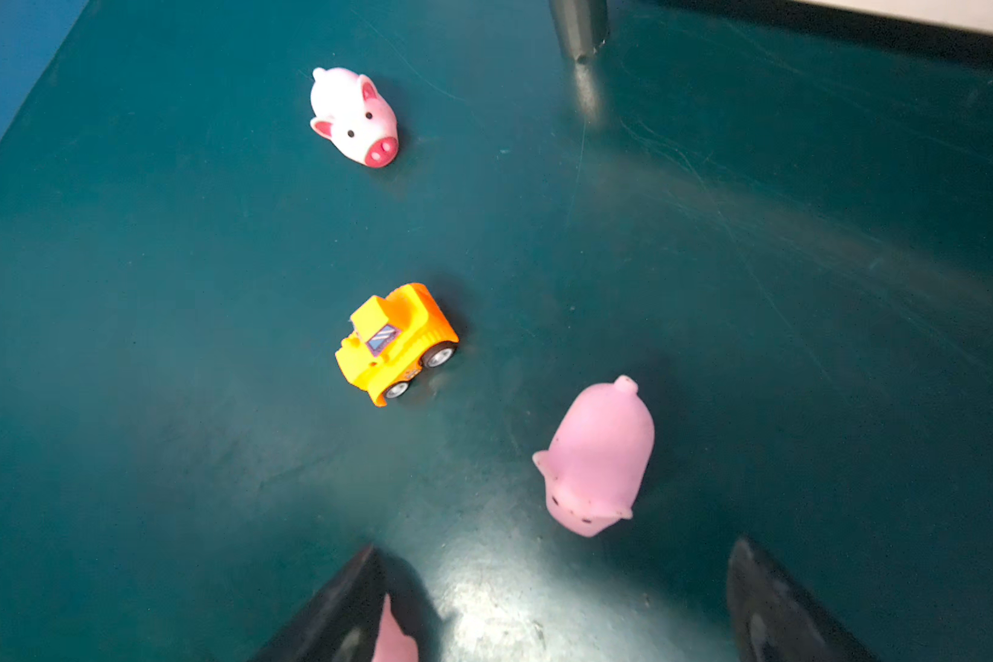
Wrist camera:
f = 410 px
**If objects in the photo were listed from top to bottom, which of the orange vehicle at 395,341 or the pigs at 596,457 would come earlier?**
The orange vehicle.

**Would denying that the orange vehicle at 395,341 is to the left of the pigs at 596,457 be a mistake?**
Yes.

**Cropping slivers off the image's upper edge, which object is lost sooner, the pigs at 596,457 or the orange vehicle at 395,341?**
The orange vehicle.

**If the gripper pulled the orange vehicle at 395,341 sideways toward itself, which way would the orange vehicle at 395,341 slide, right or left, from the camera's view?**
Right.

